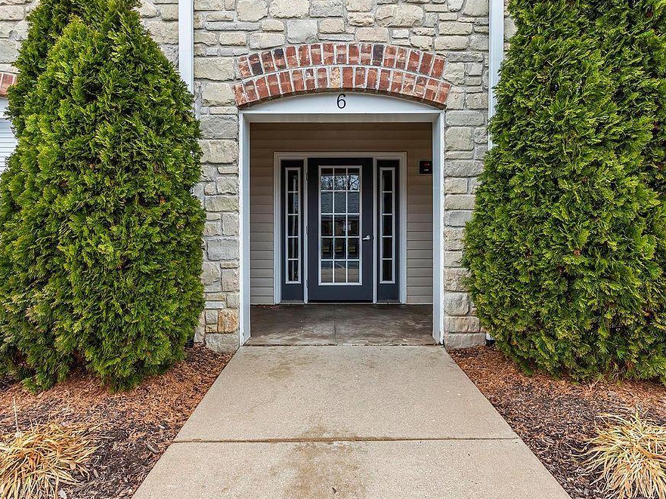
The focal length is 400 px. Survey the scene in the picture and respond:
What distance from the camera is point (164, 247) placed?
2.55 metres

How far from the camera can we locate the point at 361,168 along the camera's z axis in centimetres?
561

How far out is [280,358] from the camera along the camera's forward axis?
126 inches

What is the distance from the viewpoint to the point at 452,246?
3.46m

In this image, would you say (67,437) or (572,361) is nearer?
(67,437)

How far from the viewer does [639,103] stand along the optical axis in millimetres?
2315

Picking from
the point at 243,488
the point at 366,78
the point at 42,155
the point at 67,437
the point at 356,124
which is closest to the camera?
the point at 243,488

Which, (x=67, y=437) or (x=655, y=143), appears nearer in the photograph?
(x=67, y=437)

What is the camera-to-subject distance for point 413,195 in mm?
5495

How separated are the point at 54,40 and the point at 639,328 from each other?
3.95 m

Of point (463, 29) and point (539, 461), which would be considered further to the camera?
point (463, 29)

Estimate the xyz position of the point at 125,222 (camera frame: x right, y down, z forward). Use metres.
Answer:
(-1.22, -0.16, 2.38)

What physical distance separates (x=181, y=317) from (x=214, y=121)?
1.71m

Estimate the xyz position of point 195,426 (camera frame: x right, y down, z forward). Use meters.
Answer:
(-0.73, 0.95, 2.13)

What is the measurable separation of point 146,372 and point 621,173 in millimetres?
3158

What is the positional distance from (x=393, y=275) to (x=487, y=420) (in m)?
3.56

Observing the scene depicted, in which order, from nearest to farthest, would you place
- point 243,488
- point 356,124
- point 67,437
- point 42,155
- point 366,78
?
point 243,488 < point 67,437 < point 42,155 < point 366,78 < point 356,124

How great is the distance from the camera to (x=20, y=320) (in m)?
2.39

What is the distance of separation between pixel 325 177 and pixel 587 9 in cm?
364

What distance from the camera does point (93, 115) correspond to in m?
2.34

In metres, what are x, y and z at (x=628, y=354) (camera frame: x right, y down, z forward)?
(1.80, 0.64, 2.39)

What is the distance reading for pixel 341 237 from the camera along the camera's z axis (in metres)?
5.67

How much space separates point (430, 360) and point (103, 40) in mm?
3074
